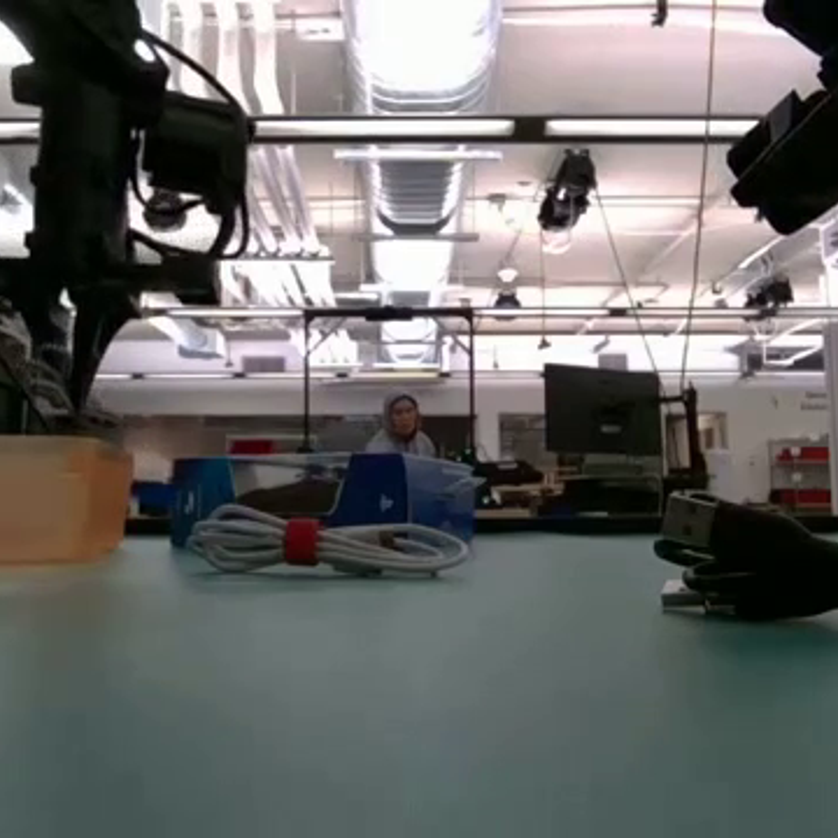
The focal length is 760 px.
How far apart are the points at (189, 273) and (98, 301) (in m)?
0.06
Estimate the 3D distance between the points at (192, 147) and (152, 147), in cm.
2.7
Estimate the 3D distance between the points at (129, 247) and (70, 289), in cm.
6.7
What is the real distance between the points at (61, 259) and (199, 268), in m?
0.10
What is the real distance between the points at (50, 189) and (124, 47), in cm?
10.4
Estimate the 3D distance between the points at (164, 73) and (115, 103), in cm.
3.7
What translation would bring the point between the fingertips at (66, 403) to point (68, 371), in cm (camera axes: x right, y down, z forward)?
0.6, -2.0, -1.0
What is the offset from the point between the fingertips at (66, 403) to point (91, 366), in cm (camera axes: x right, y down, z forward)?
1.4, -2.4, 0.5
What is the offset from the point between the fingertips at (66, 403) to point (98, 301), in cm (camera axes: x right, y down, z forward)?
2.8, -6.3, -1.8
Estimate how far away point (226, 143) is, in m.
0.52
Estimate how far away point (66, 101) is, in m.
0.48
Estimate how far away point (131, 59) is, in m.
0.49
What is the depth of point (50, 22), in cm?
47.5
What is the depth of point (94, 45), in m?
0.48
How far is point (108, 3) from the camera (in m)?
0.48
